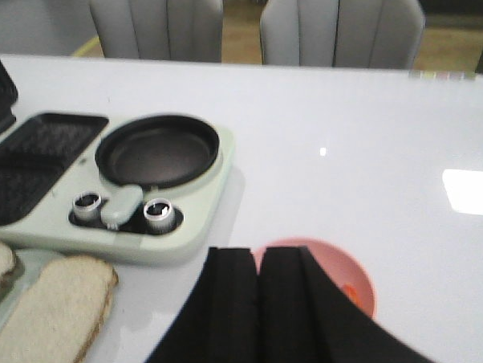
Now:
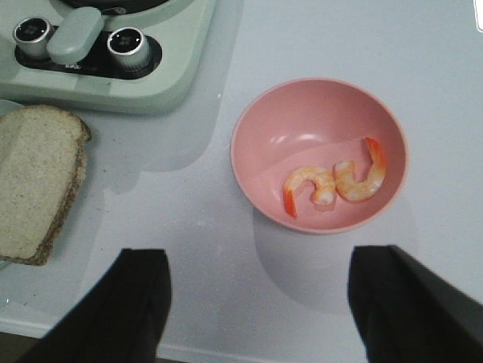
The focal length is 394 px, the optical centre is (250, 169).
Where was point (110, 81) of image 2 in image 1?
[141, 237]
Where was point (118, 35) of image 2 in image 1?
[152, 204]
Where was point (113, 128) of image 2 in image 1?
[134, 276]
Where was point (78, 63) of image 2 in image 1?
[118, 225]
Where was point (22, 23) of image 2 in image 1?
[82, 194]
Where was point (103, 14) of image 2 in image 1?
[143, 190]
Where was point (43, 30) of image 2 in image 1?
[95, 201]
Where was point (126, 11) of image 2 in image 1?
[158, 188]
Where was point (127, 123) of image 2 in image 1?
[146, 272]
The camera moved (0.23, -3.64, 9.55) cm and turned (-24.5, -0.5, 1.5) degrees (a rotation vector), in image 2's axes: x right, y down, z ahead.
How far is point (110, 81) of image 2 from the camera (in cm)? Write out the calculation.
In image 1: (141, 237)
Lens distortion: small
Corrected for the turn = (141, 237) rotated by (24.5, 0.5, -1.5) degrees = (142, 69)
Shift in x = 142 − 110 = 32 px
Pixels from centre = 142 − 250 = -108 px
Depth = (focal length × move right − pixels from centre × move ahead) / shift = (394 × 0.23 − (-108) × 9.55) / 32 = (90.62 − (-1031.4)) / 32 = 1122.02 / 32 = 35.1 cm
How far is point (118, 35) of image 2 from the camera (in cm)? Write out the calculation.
In image 1: (152, 204)
Lens distortion: small
Corrected for the turn = (152, 204) rotated by (24.5, 0.5, -1.5) degrees = (149, 33)
Shift in x = 149 − 118 = 31 px
Pixels from centre = 149 − 250 = -101 px
Depth = (focal length × move right − pixels from centre × move ahead) / shift = (394 × 0.23 − (-101) × 9.55) / 31 = (90.62 − (-964.55)) / 31 = 1055.17 / 31 = 34.0 cm
